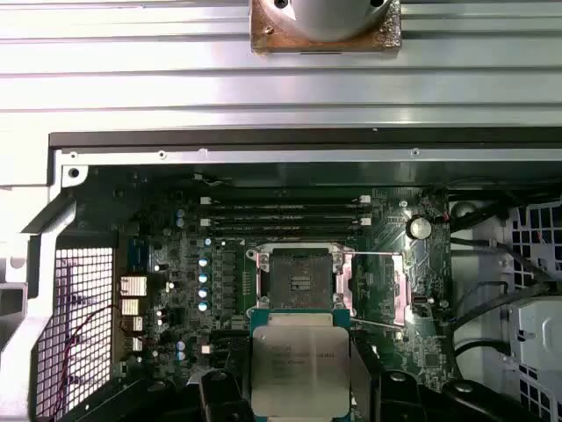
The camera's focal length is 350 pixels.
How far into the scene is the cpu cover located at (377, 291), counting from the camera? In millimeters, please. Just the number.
328
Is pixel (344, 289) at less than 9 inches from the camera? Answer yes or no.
no
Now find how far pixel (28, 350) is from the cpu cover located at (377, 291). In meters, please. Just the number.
0.268
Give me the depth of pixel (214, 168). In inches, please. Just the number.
10.5
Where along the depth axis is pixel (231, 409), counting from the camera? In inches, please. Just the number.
3.6
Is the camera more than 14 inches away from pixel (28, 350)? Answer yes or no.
no
